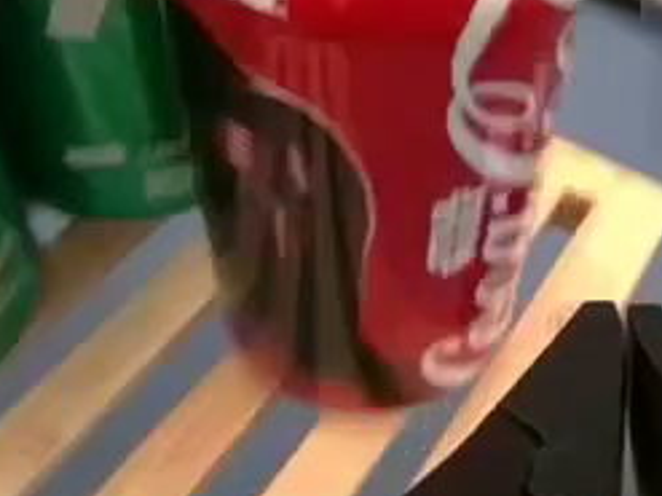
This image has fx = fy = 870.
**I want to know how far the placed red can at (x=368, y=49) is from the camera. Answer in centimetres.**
12.3 cm from the camera.

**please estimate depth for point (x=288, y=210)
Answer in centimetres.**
Around 15.3 cm.

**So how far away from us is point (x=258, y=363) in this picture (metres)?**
Point (x=258, y=363) sits about 0.197 m away.

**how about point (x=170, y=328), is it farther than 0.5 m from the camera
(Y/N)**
N

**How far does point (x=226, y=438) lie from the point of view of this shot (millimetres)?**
199 mm from the camera.

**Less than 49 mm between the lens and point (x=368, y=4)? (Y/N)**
N

